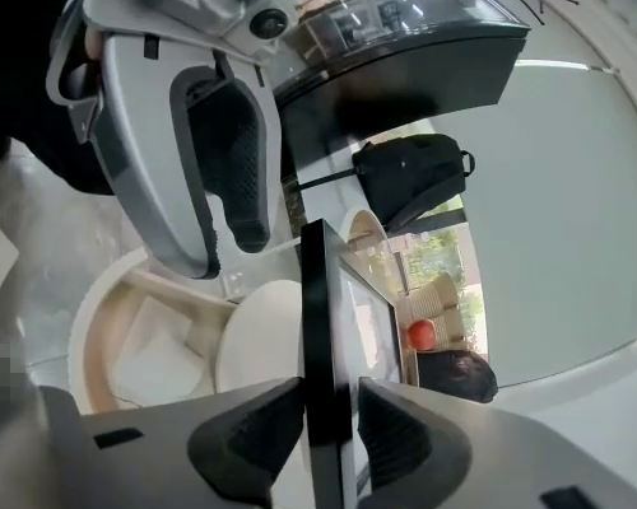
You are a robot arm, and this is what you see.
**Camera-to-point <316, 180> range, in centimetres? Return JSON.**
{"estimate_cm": 76.5}

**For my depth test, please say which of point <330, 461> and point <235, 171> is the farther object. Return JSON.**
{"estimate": "point <235, 171>"}

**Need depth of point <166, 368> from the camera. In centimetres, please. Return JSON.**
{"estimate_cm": 24.5}

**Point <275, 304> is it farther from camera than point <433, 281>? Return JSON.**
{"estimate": false}

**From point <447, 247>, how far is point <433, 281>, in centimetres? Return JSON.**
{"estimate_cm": 24.7}

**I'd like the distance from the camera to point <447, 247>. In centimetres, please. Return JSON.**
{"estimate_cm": 85.2}

